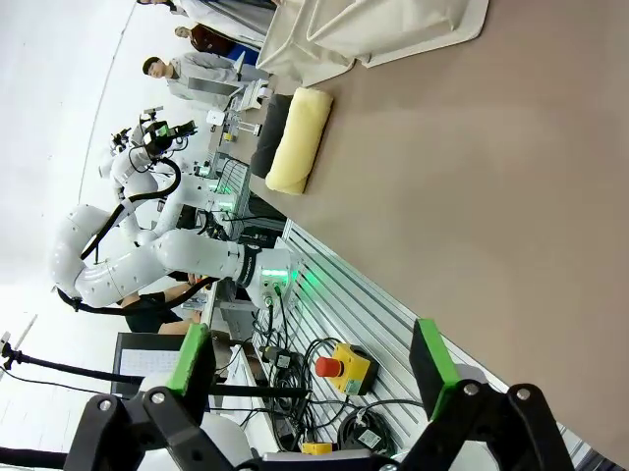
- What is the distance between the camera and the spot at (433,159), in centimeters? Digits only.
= 38.8
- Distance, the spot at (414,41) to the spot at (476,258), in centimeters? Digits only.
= 29.7
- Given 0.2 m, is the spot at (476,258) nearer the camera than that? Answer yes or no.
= No.
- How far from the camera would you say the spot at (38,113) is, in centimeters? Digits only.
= 376.2
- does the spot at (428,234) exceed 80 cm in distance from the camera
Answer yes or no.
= No.
